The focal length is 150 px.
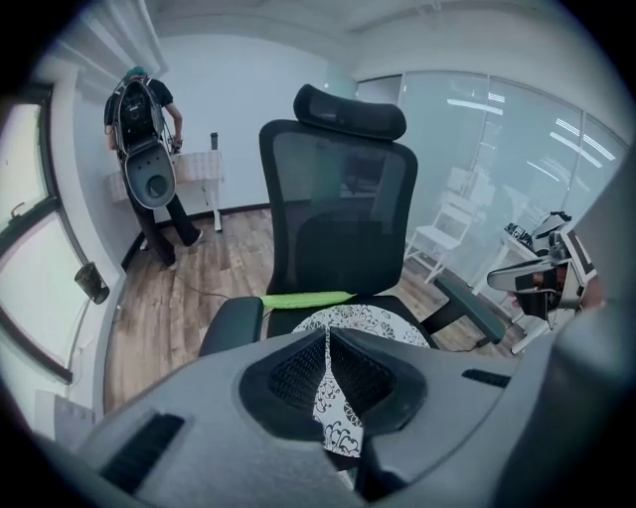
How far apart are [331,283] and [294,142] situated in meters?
0.441

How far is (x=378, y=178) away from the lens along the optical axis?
427mm

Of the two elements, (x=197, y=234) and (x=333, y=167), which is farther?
(x=197, y=234)

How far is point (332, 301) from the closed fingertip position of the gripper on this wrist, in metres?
0.405

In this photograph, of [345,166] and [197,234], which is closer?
[345,166]

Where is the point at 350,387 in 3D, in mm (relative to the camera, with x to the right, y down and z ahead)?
(18, 91, 83)

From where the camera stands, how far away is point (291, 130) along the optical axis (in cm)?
34.0

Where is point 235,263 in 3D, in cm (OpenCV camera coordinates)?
(-77.5, 6.9, 120.3)

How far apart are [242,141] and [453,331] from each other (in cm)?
296.4

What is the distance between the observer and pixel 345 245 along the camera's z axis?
45.3cm

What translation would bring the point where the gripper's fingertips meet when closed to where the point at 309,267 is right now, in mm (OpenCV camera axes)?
(-50, -18, 334)

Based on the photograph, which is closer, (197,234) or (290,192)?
(290,192)

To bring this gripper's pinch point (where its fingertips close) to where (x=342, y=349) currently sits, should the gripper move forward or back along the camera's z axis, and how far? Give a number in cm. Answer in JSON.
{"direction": "back", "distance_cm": 1.9}

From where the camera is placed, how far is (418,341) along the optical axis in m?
0.353

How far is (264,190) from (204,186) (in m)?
0.838

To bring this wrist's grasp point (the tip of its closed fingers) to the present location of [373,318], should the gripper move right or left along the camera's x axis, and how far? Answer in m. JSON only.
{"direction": "right", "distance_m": 0.145}

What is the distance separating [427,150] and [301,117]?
189.0 cm

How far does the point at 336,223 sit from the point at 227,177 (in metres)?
1.999

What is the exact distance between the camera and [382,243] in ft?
1.578

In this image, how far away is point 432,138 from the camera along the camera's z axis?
4.156 feet

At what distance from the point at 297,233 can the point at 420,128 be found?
2167 mm

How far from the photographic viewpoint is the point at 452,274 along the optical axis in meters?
1.470

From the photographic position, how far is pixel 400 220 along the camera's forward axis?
47.7cm

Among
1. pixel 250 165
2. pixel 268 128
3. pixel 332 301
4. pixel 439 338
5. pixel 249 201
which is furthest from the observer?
pixel 249 201

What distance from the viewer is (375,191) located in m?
0.435

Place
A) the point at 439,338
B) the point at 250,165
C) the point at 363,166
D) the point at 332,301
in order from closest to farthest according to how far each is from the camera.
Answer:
the point at 363,166 → the point at 332,301 → the point at 439,338 → the point at 250,165

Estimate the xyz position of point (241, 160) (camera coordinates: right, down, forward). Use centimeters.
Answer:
(-105.5, -123.4, 161.2)
